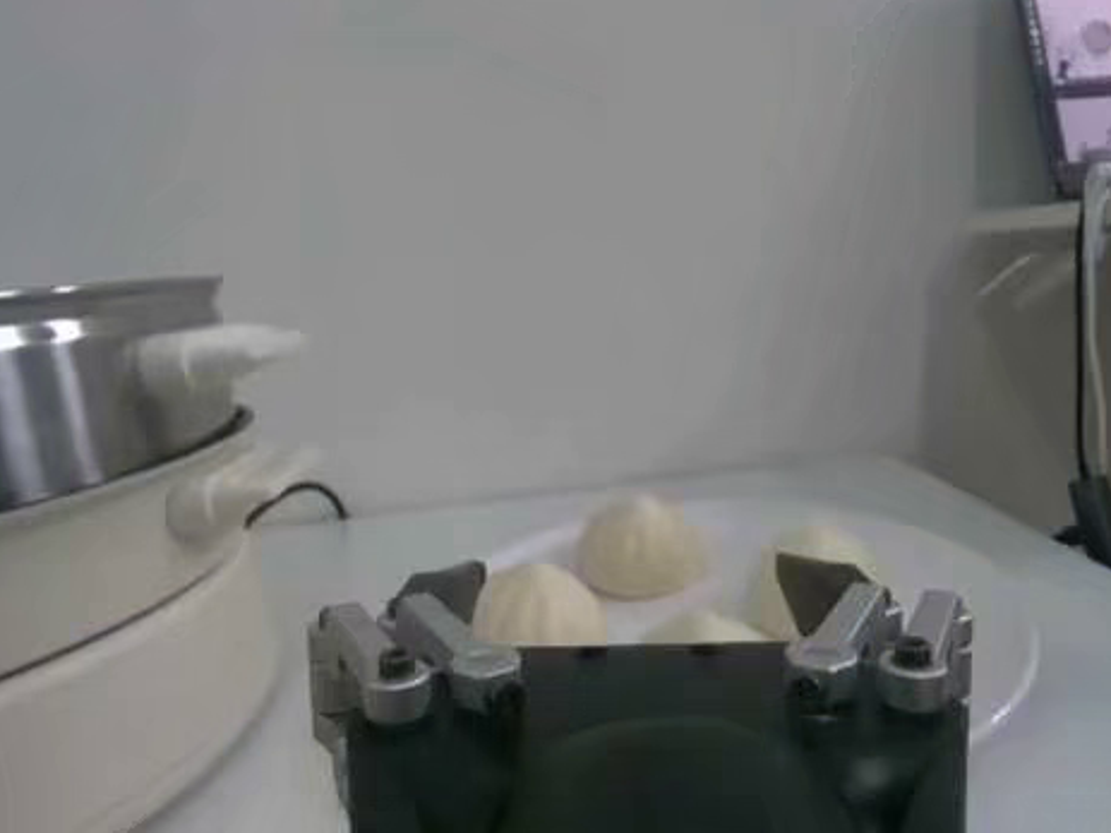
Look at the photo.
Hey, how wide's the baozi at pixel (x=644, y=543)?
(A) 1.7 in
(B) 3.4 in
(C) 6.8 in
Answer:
(B) 3.4 in
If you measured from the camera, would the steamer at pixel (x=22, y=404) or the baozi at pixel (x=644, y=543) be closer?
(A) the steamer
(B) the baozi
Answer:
(A) the steamer
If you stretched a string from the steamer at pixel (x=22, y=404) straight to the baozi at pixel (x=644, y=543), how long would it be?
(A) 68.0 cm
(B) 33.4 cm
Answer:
(B) 33.4 cm
